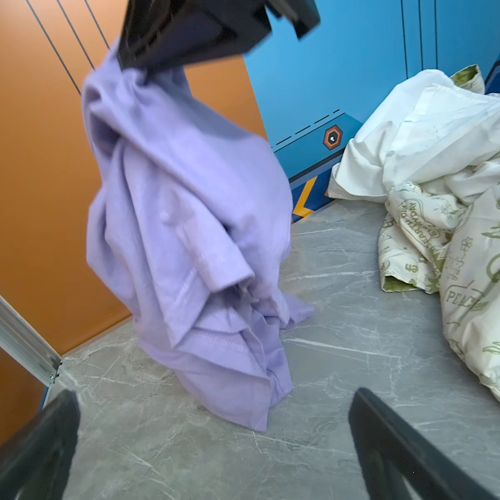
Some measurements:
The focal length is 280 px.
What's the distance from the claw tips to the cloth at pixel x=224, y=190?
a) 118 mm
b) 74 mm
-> a
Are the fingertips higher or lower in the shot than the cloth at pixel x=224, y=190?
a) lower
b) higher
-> a
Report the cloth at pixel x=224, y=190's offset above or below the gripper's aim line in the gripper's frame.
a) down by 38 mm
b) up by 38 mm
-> b
